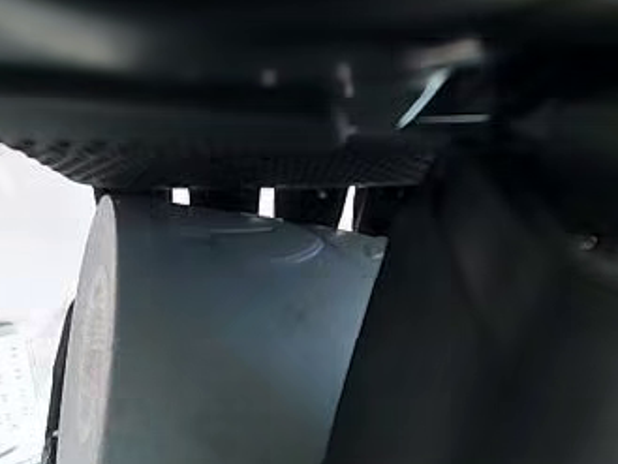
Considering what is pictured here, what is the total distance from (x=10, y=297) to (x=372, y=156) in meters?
0.721

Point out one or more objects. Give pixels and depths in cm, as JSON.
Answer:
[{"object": "cup", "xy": [213, 402], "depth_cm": 7.6}]

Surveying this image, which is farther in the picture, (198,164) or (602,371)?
(198,164)

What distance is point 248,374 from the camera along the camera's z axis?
7.8 centimetres

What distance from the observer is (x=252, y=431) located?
0.250 ft

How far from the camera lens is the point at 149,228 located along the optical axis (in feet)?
0.280

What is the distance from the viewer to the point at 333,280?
0.300ft

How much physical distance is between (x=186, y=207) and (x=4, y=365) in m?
0.727

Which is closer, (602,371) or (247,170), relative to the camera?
(602,371)

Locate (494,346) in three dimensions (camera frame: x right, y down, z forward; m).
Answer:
(0.015, 0.009, 0.046)

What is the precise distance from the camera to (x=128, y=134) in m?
0.057

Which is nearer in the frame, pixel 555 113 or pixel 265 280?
pixel 555 113

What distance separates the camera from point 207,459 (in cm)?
7.5

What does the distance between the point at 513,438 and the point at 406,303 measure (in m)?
0.016

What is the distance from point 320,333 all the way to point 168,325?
0.076ft

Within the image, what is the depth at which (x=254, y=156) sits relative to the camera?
2.54 inches

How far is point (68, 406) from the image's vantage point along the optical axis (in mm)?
88

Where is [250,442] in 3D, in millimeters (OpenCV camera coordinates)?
(-8, 30, 76)
